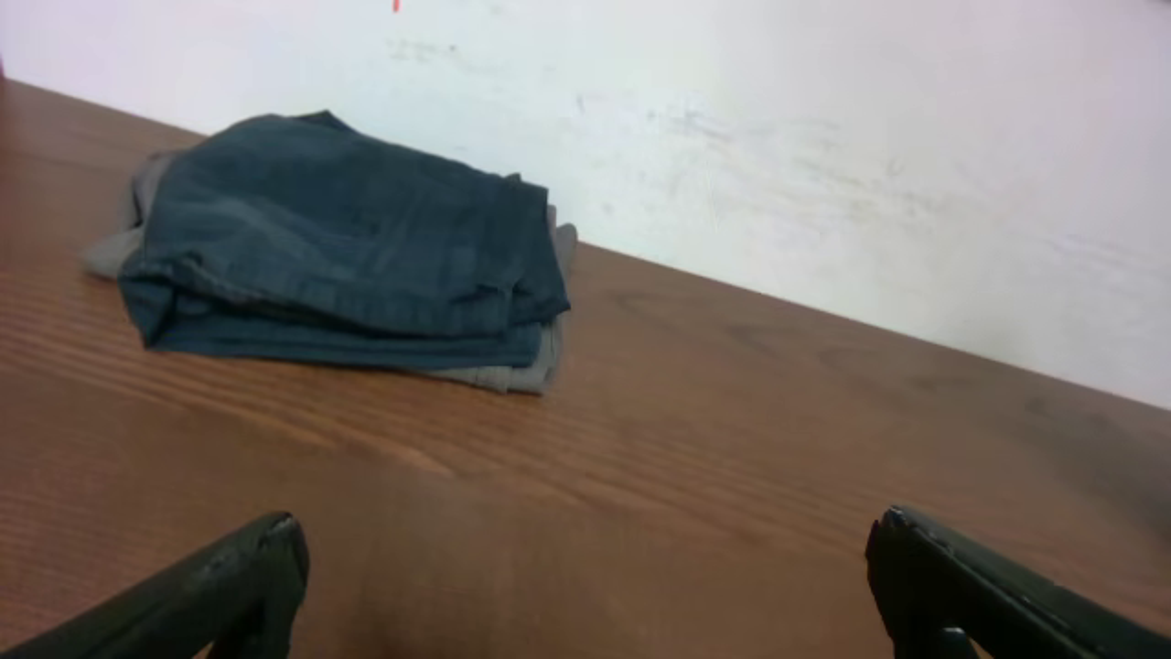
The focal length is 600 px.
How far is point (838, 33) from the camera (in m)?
0.503
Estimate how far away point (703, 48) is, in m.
0.512
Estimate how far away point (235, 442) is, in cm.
29.1
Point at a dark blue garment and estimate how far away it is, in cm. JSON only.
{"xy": [339, 249], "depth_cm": 38.2}
